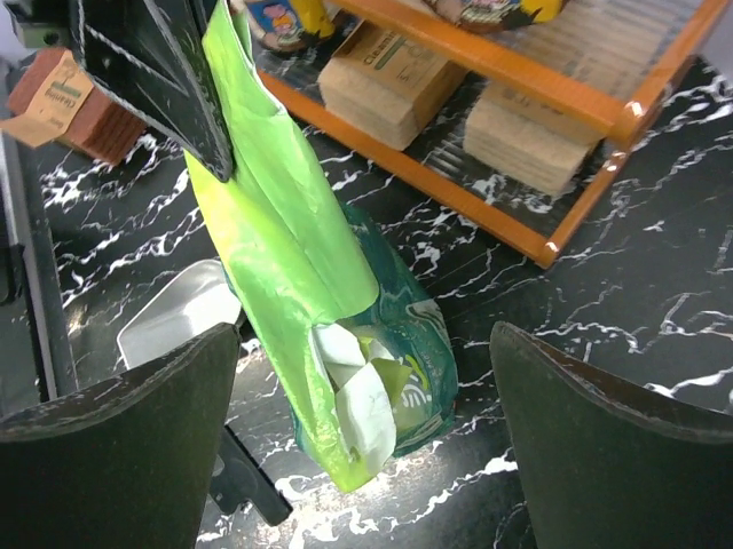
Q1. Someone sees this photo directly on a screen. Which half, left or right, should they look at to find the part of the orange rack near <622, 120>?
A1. right

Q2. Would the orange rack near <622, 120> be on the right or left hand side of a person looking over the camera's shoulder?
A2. right

